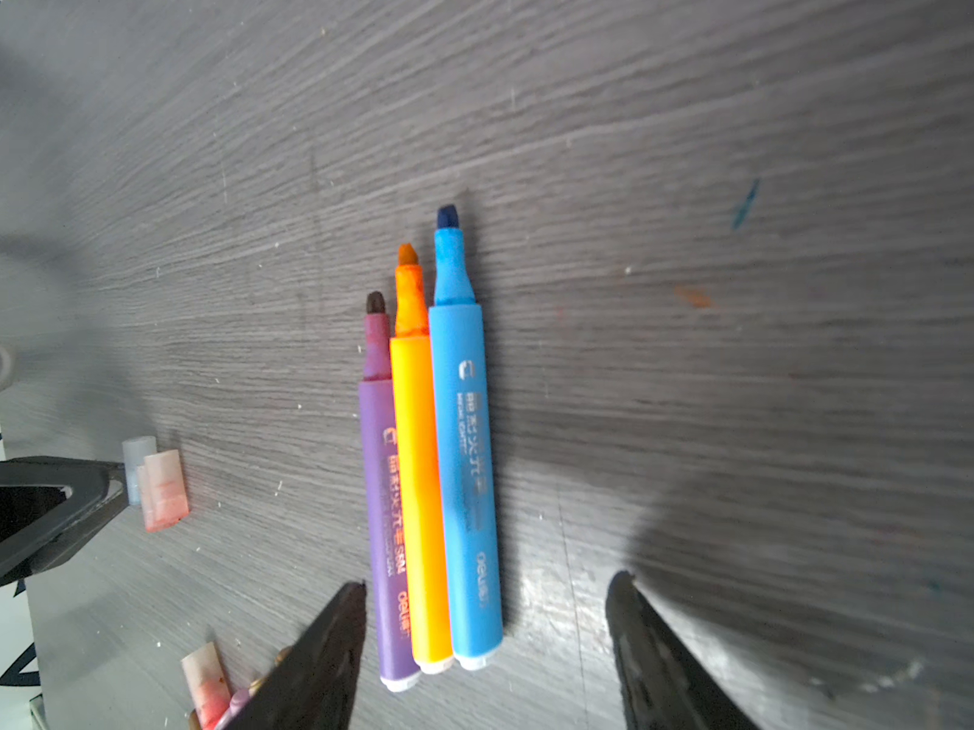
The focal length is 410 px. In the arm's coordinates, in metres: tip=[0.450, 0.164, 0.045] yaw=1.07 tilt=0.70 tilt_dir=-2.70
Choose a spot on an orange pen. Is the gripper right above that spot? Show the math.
Orange pen: pixel (412, 330)
Where the gripper would land: (540, 549)
Gap right in the image ≈ -0.034 m
Gap up in the image ≈ 0.059 m
Image right, in the arm's axes = (cos(yaw), sin(yaw)) = (cos(1.07), sin(1.07)) = (0.480, 0.877)
Image up, in the arm's axes = (-sin(yaw), cos(yaw)) = (-0.877, 0.480)
Move = gap right * image right + gap up * image up = -0.034 * (0.480, 0.877) + 0.059 * (-0.877, 0.480) = (-0.068, -0.001) m
Goal = tip + move = (0.450, 0.164) + (-0.068, -0.001) = (0.382, 0.163) m
Distance to move = sqrt((-0.068)^2 + (-0.001)^2) = 0.068 m
Lined up (within 0.02 m)? 0.068 >= 0.02, so no
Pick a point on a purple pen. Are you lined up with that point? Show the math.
Purple pen: pixel (375, 391)
Where the gripper would land: (540, 549)
Gap right in the image ≈ -0.049 m
Gap up in the image ≈ 0.041 m
Image right, in the arm's axes = (cos(yaw), sin(yaw)) = (cos(1.07), sin(1.07)) = (0.480, 0.877)
Image up, in the arm's axes = (-sin(yaw), cos(yaw)) = (-0.877, 0.480)
Move = gap right * image right + gap up * image up = -0.049 * (0.480, 0.877) + 0.041 * (-0.877, 0.480) = (-0.059, -0.023) m
Goal = tip + move = (0.450, 0.164) + (-0.059, -0.023) = (0.391, 0.141) m
Distance to move = sqrt((-0.059)^2 + (-0.023)^2) = 0.063 m
Lined up (within 0.02 m)? 0.063 >= 0.02, so no
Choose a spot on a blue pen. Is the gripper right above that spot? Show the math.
Blue pen: pixel (456, 315)
Where the gripper would land: (540, 549)
Gap right in the image ≈ -0.018 m
Gap up in the image ≈ 0.062 m
Image right, in the arm's axes = (cos(yaw), sin(yaw)) = (cos(1.07), sin(1.07)) = (0.480, 0.877)
Image up, in the arm's axes = (-sin(yaw), cos(yaw)) = (-0.877, 0.480)
Move = gap right * image right + gap up * image up = -0.018 * (0.480, 0.877) + 0.062 * (-0.877, 0.480) = (-0.063, 0.014) m
Goal = tip + move = (0.450, 0.164) + (-0.063, 0.014) = (0.387, 0.178) m
Distance to move = sqrt((-0.063)^2 + 0.014^2) = 0.065 m
Lined up (within 0.02 m)? 0.065 >= 0.02, so no
